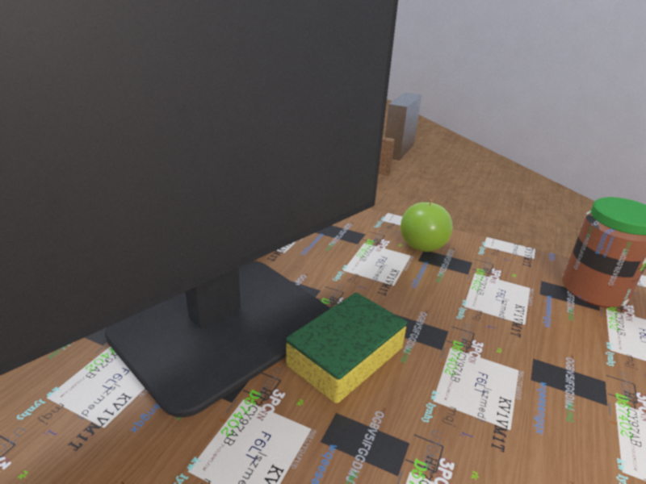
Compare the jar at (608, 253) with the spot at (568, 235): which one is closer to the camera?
the jar at (608, 253)
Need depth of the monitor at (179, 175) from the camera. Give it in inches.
roughly 16.2 in
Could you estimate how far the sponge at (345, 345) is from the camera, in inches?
roughly 18.4 in
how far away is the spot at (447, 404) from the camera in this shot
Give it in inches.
roughly 18.1 in
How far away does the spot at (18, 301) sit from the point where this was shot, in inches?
roughly 14.0 in
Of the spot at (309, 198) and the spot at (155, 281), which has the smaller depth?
the spot at (155, 281)
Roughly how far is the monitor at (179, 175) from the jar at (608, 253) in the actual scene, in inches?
roughly 19.8 in
